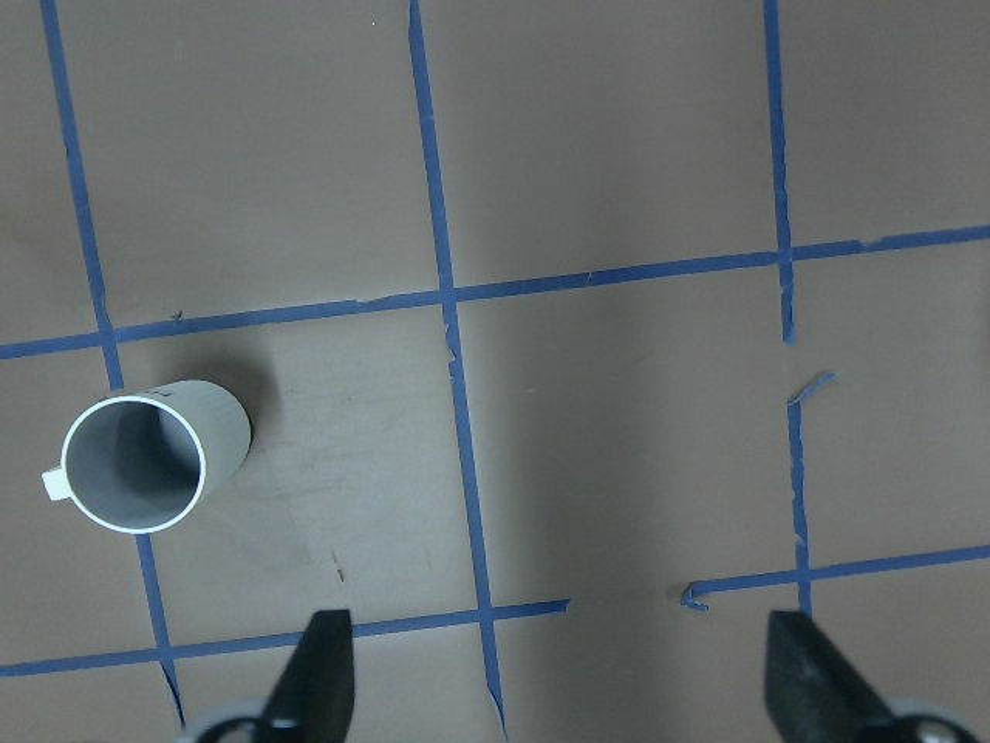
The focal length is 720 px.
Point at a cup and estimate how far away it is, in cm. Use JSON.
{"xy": [146, 452], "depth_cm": 50.7}
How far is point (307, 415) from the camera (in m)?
0.516
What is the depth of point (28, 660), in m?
0.534
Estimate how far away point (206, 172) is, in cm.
49.1
